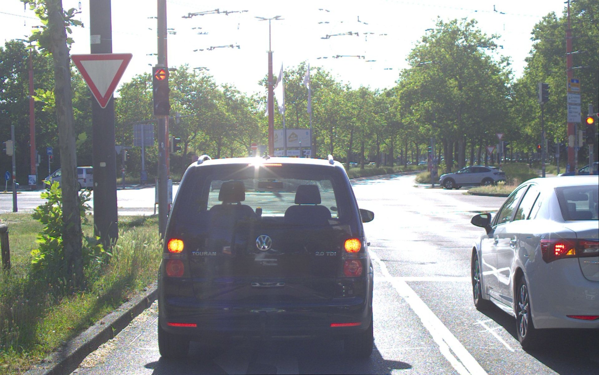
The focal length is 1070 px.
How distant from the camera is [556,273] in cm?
840

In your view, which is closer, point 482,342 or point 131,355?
point 131,355

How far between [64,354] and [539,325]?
12.4 feet

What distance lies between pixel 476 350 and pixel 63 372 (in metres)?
3.55

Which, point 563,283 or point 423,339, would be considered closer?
point 563,283

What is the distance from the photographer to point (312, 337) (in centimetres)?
796

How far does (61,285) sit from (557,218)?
17.6 ft

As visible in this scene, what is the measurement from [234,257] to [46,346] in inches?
65.6

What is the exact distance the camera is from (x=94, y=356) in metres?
8.47

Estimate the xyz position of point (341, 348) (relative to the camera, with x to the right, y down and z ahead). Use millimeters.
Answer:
(352, 1301, 8512)

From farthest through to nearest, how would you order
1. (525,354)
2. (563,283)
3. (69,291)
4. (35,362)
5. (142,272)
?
1. (142,272)
2. (69,291)
3. (525,354)
4. (563,283)
5. (35,362)

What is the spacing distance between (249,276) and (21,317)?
7.86ft

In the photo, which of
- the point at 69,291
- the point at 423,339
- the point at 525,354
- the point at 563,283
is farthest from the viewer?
the point at 69,291

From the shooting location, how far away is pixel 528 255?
9.12 metres

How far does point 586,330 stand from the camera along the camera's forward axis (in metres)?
8.13

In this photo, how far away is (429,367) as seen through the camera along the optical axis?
835cm

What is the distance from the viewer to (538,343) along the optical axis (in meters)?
8.84

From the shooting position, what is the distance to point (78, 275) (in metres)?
12.1

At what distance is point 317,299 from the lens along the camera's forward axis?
7.97 meters

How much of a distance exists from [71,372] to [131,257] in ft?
20.0

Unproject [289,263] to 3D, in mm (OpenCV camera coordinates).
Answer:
(-60, 598, 8068)

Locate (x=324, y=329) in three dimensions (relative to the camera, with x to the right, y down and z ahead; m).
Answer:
(0.20, 1.08, 7.99)

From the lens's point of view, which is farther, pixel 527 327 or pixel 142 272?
pixel 142 272
